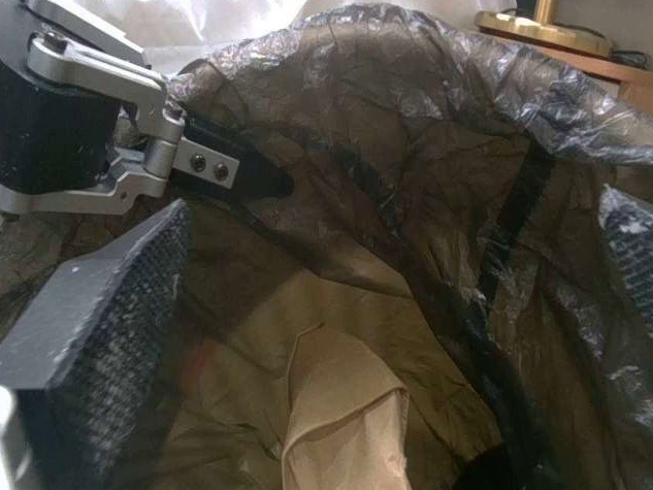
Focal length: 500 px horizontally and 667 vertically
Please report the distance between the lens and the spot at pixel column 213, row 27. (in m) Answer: 0.652
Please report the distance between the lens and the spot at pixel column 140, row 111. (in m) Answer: 0.175
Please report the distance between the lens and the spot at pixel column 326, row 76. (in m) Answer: 0.196
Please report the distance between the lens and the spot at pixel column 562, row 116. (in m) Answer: 0.162
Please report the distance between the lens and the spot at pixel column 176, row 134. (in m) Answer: 0.186
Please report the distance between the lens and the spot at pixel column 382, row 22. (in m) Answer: 0.191
